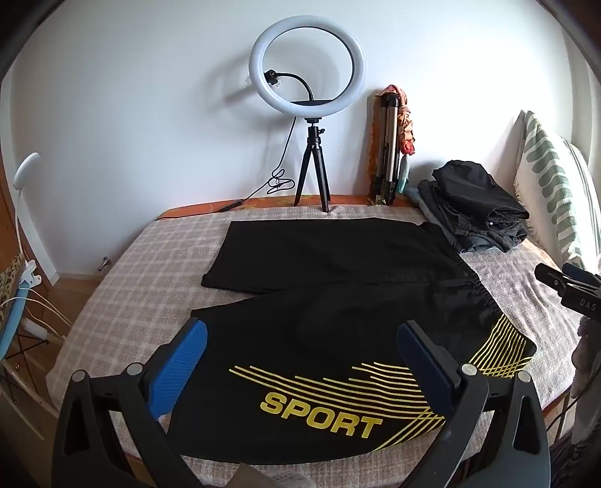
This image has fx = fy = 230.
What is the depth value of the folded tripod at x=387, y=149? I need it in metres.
0.498 metres, roughly.

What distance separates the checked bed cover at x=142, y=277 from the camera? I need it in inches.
It's 14.8 inches away.

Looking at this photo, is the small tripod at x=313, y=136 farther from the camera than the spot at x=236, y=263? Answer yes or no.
yes

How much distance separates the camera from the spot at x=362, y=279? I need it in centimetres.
Around 32.0 centimetres.

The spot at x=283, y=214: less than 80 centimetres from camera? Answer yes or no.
yes

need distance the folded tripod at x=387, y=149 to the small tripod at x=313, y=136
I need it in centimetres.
About 18.5 centimetres apart.

